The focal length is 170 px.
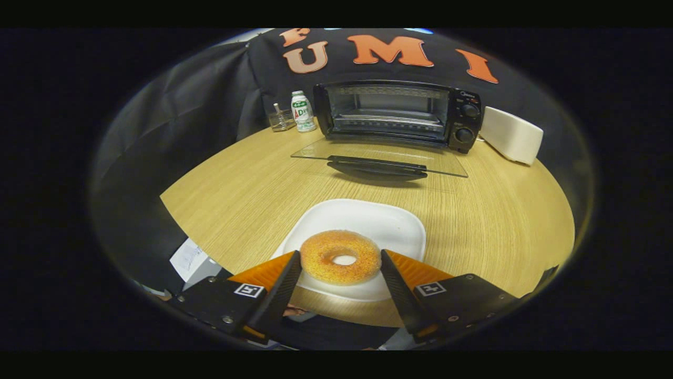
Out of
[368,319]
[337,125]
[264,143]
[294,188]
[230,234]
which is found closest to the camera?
[368,319]

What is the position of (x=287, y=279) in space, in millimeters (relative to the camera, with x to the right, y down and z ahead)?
(-37, 66, 102)

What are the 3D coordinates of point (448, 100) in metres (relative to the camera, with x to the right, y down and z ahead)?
(0.221, -0.226, 0.250)

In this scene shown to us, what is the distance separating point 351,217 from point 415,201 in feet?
0.32

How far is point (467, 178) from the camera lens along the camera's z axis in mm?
260

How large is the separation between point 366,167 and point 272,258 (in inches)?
7.57

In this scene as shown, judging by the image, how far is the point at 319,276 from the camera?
12.5 cm

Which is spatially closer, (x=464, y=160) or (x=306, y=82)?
(x=464, y=160)

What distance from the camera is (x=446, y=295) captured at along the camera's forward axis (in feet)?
0.20

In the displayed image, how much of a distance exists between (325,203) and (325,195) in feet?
0.08

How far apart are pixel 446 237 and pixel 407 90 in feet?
1.15

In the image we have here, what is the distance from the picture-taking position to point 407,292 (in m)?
0.08

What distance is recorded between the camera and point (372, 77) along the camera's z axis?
624mm

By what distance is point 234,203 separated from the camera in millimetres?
272

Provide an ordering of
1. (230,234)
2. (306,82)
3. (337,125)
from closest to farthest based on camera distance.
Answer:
(230,234) → (337,125) → (306,82)

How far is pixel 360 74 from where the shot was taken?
0.63 meters

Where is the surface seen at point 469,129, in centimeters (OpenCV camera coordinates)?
(27.9, -16.6, 27.0)

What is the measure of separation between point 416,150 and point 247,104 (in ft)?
3.63

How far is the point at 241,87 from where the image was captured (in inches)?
29.19

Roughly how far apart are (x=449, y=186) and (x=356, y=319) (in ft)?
0.86

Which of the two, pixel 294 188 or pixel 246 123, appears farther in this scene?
pixel 246 123

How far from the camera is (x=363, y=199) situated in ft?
0.82

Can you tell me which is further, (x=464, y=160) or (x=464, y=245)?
(x=464, y=160)
